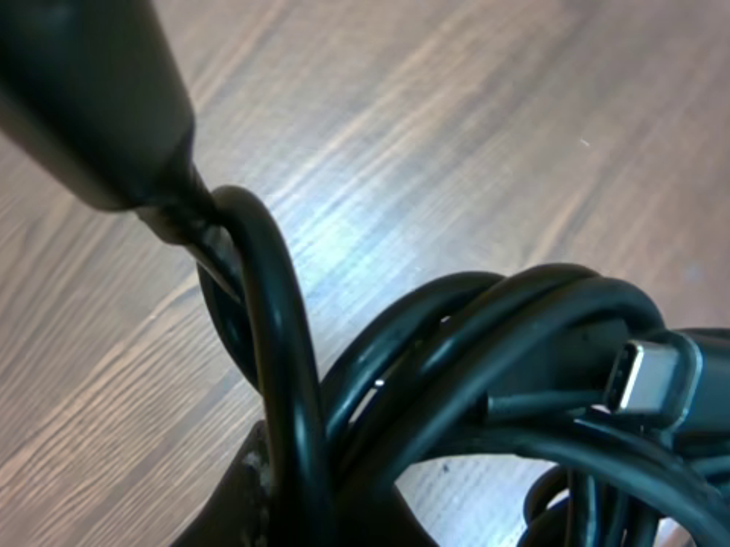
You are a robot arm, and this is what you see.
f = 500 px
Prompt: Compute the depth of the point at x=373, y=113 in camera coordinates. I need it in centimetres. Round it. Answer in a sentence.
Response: The point at x=373, y=113 is at a depth of 38 centimetres.

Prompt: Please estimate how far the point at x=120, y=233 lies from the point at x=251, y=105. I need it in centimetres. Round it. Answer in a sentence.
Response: The distance from the point at x=120, y=233 to the point at x=251, y=105 is 14 centimetres.

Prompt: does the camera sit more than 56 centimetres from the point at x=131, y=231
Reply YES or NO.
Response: NO

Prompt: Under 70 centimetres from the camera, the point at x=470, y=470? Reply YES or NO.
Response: YES

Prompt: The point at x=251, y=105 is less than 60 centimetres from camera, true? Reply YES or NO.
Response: YES

